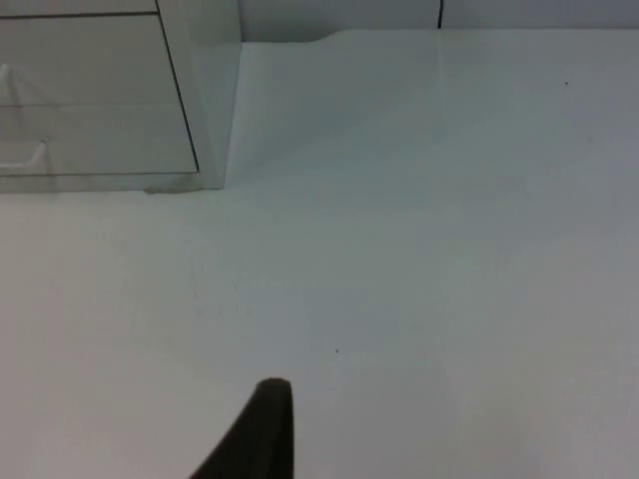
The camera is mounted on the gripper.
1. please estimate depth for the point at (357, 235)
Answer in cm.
~52.4 centimetres
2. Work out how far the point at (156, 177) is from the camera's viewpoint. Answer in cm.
~55.4 centimetres
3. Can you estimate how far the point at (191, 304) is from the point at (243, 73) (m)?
~0.317 metres
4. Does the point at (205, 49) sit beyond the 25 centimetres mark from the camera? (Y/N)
Y
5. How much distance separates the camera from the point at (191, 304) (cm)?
~48.3 centimetres
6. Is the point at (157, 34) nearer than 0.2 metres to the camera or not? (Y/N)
N
